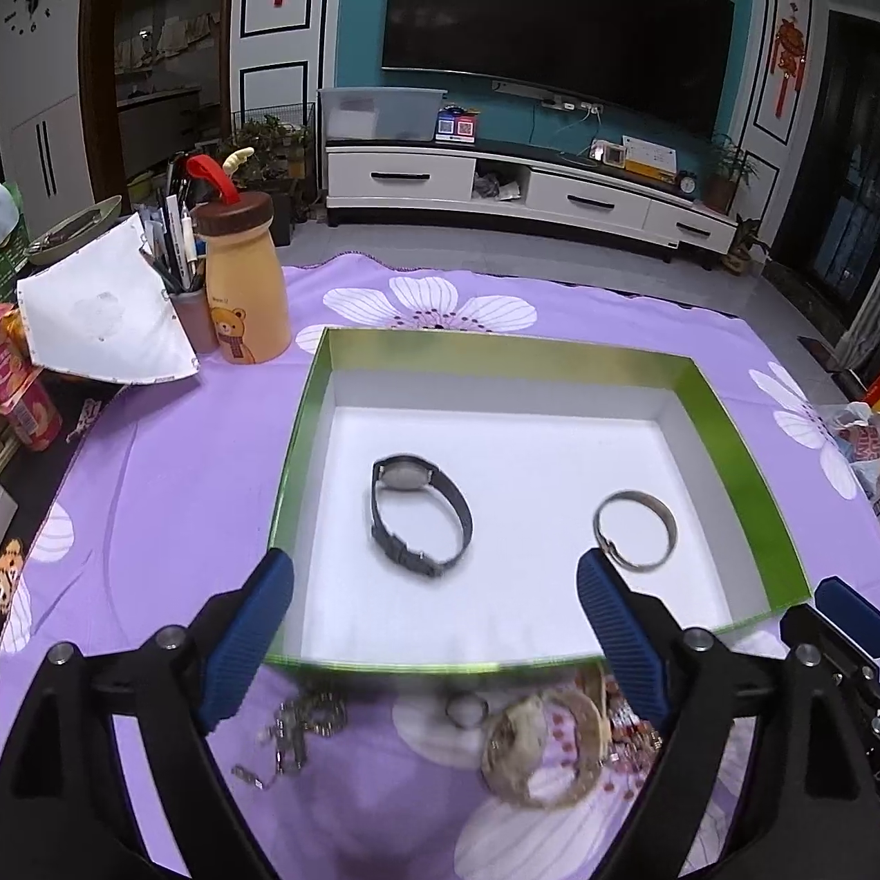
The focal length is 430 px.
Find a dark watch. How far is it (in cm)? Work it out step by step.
Pixel: (397, 472)
Opposite edges: (421, 458), (421, 574)
Size in the image = 574 - 458 = 116 px
Actual size: about 6.8 cm
Depth = focal length * actual size / size in the image = 430 * 6.8 / 116 = 25.2 cm
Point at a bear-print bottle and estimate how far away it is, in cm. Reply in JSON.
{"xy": [247, 294], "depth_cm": 30.0}
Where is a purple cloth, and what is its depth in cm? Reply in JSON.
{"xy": [162, 510], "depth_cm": 23.9}
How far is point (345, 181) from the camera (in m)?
1.478
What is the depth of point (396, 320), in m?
0.405
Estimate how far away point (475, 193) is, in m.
1.602
